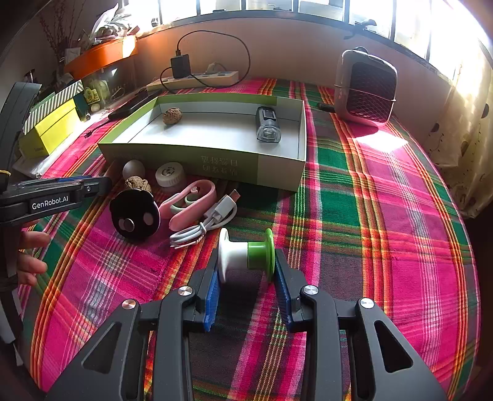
What's the physical length of the pink clip? Don't use digits. Answer: Four centimetres
How far does the camera sit from the black battery-like block? Don't use digits. Answer: Thirty-seven centimetres
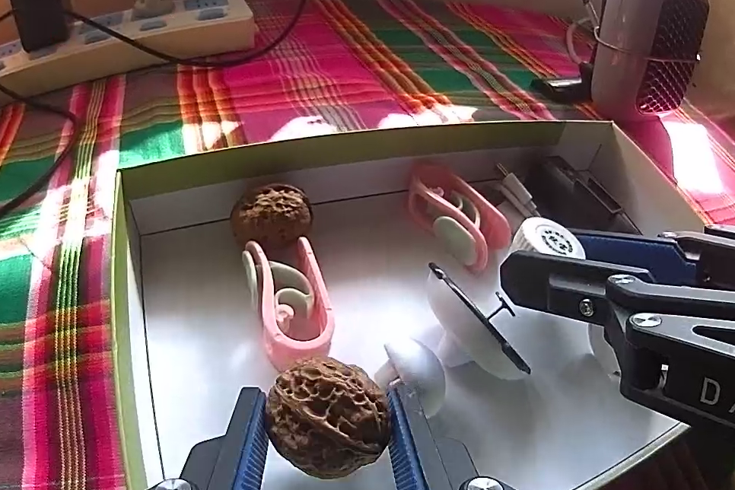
How far does the camera sit from the brown walnut at (x=327, y=415)? Don't use digits. Answer: Ten centimetres
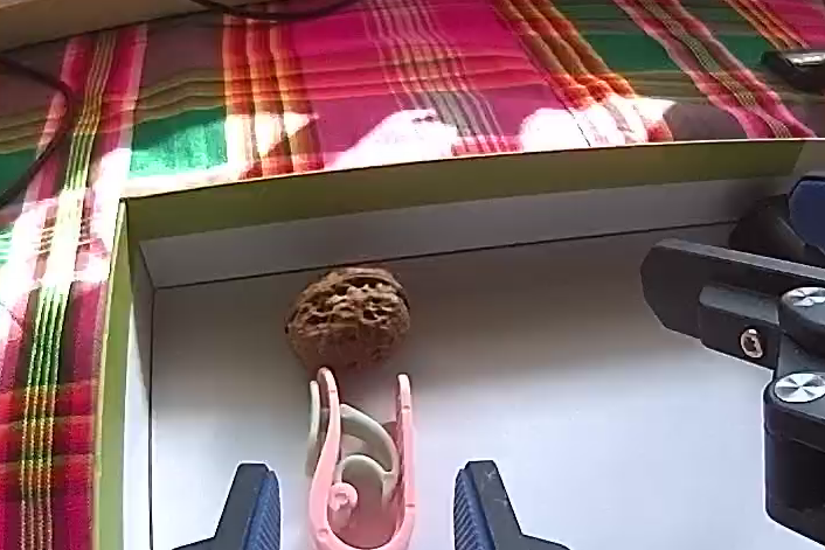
How far does the camera sit from the pink clip? Don't use digits. Answer: Fifteen centimetres
